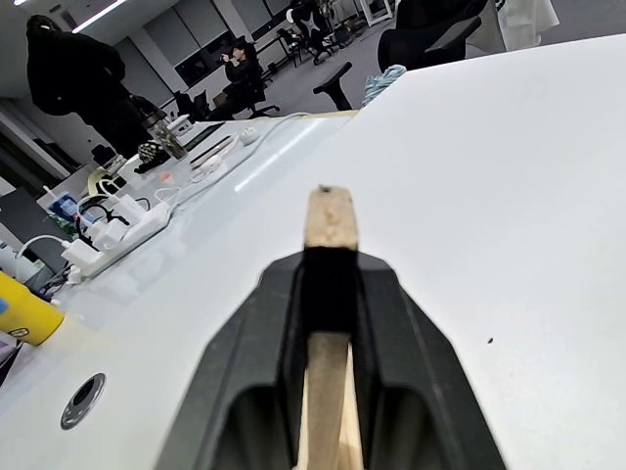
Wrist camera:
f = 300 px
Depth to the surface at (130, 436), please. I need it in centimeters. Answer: 23 cm
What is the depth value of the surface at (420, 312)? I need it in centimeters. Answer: 7 cm
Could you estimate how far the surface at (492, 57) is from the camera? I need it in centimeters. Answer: 36 cm
